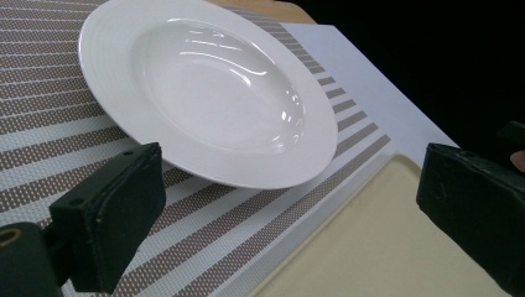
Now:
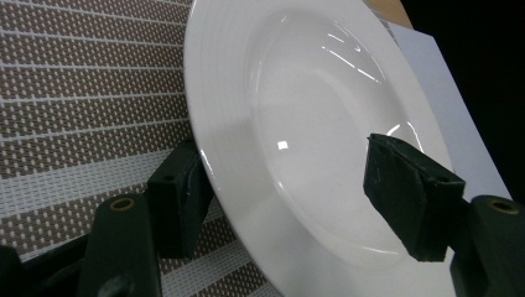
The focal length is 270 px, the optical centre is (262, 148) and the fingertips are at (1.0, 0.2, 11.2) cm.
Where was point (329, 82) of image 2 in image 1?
[209, 63]
